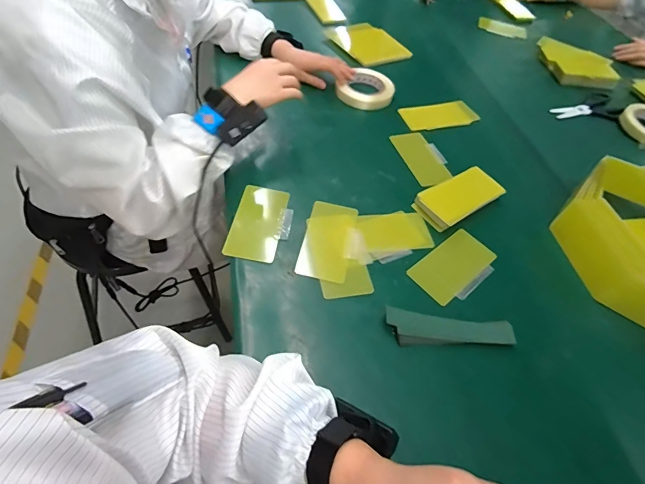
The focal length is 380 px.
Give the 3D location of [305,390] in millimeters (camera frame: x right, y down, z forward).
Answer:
(-15, 131, 337)

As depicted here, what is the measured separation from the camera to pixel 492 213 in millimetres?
628

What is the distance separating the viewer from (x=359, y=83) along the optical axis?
83.3cm

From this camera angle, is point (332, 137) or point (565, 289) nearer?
point (565, 289)

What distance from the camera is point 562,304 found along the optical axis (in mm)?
528

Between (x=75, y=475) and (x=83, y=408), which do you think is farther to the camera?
(x=83, y=408)

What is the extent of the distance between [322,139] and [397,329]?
1.290ft

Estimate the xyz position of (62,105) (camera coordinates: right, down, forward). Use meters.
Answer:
(-0.322, -0.169, 0.475)

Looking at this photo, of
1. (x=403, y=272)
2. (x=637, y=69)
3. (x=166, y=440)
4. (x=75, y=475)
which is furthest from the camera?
(x=637, y=69)

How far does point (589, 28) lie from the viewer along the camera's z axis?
1393 millimetres

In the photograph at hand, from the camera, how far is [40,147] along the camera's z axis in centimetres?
50.6

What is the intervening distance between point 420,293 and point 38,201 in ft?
2.140

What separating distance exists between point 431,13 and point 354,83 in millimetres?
519

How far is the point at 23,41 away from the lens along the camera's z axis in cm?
46.6

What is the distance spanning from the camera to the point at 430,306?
50.6 centimetres

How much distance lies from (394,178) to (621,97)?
0.730m

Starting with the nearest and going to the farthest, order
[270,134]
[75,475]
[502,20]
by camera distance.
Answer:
[75,475]
[270,134]
[502,20]

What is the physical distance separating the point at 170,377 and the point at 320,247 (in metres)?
0.265

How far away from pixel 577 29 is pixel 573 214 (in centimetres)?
128.6

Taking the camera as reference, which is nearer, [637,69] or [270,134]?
[270,134]

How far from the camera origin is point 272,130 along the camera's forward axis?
685 mm

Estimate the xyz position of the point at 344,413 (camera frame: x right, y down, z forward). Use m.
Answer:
(0.021, 0.163, 0.361)

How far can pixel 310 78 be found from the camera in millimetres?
781
